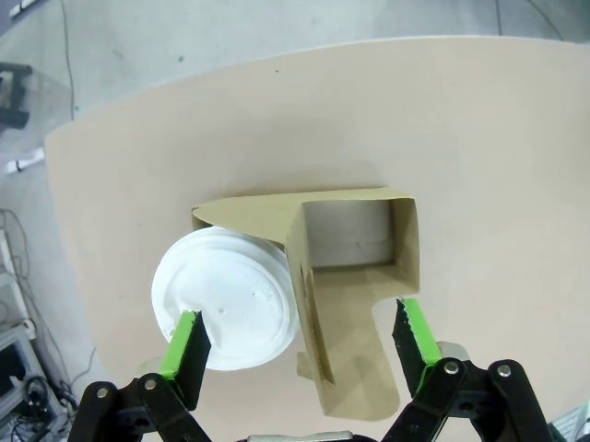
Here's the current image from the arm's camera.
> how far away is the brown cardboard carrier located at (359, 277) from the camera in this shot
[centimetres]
33.4 cm, roughly.
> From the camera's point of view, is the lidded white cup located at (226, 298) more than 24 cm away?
No.
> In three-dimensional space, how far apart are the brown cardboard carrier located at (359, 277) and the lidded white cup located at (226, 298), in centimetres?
That's roughly 19.0 cm.
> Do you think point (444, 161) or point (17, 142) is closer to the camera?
It's point (444, 161).
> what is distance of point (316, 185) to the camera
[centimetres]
Depth: 34.1 cm.
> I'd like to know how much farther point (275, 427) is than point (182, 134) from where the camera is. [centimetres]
By about 5.4 cm.
